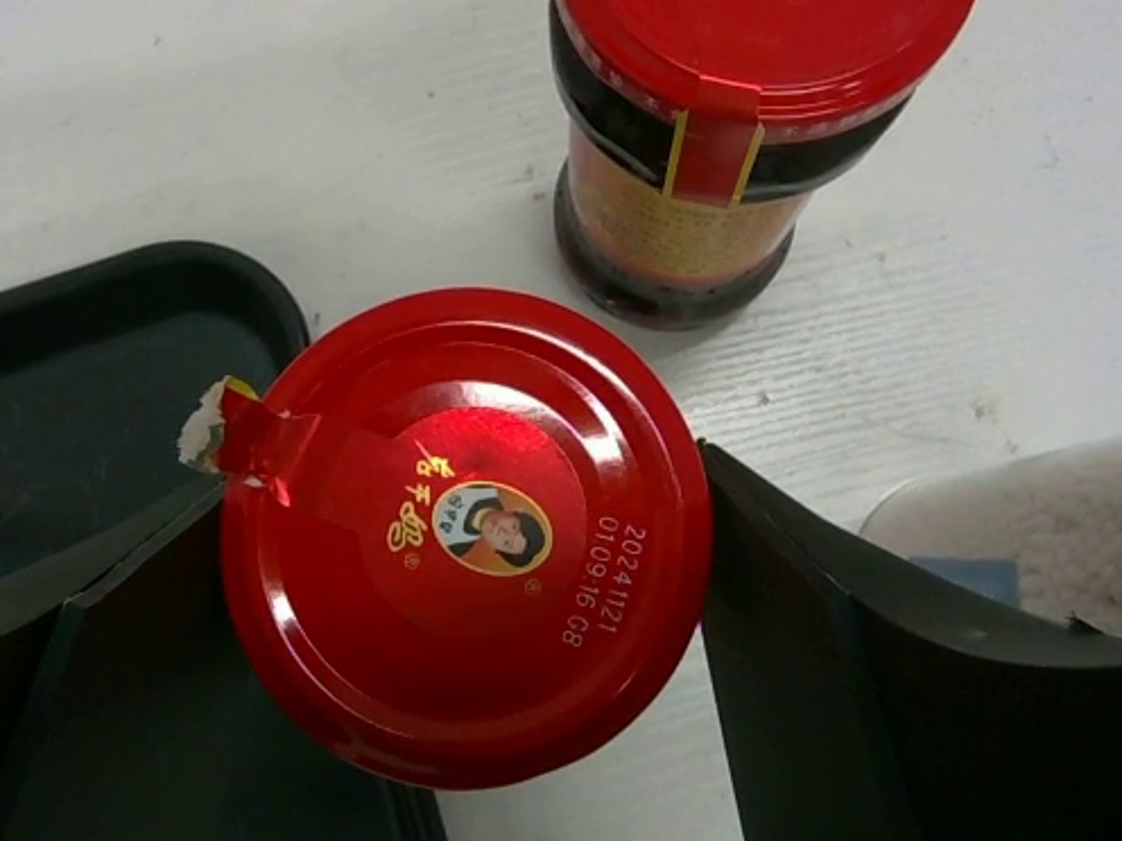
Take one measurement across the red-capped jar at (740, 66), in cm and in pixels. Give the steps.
Real size ≈ 5.9 cm
Edge pixels: (555, 66), (930, 66)
Apparent size = 930 − 555 = 375 px
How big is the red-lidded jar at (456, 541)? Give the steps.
Real size ≈ 6.2 cm
Edge pixels: (235, 624), (695, 452)
Apparent size = √((695 − 235)² + (624 − 452)²) = 491 px
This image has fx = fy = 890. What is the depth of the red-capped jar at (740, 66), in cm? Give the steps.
Depth = focal length × real size ÷ apparent size = 890 × 5.9 ÷ 375 = 14.0 cm
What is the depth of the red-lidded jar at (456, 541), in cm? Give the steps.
Depth = focal length × real size ÷ apparent size = 890 × 6.2 ÷ 491 = 11.2 cm
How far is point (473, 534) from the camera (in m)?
0.110
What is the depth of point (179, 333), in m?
0.264
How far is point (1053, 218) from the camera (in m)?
0.260
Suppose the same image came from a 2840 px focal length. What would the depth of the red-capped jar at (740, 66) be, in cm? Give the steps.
Depth = focal length × real size ÷ apparent size = 2840 × 5.9 ÷ 375 = 44.7 cm
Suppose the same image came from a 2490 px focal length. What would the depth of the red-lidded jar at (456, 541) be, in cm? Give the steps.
Depth = focal length × real size ÷ apparent size = 2490 × 6.2 ÷ 491 = 31.4 cm
